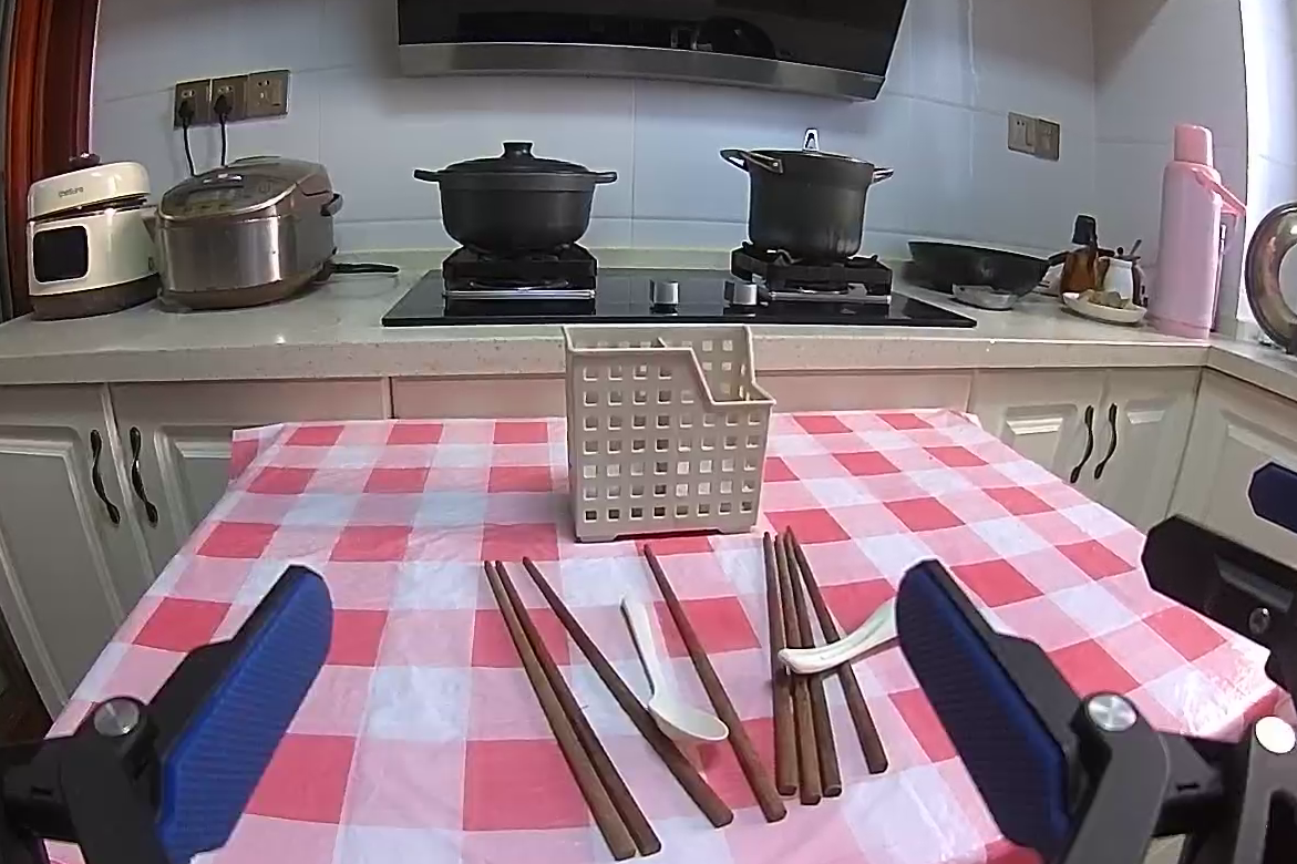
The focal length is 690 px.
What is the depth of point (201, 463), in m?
0.731
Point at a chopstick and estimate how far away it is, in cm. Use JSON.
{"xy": [646, 723], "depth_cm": 31.7}
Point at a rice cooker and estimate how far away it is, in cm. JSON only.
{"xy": [92, 253], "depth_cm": 82.0}
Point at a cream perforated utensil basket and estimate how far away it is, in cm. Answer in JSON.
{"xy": [670, 418], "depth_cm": 48.0}
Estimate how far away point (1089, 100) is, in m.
1.347
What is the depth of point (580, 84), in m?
1.217
